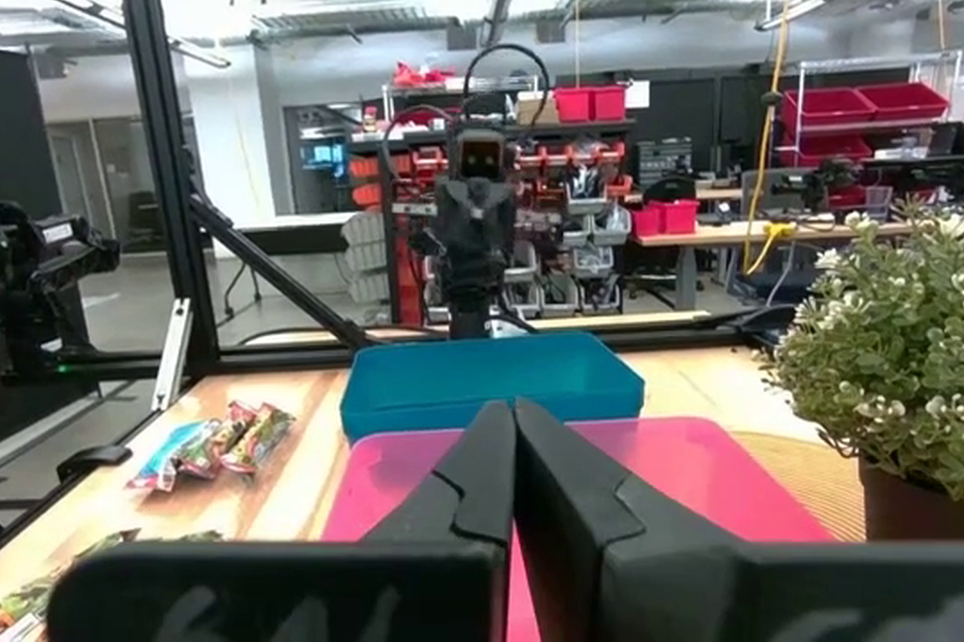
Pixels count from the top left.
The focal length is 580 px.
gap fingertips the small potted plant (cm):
26
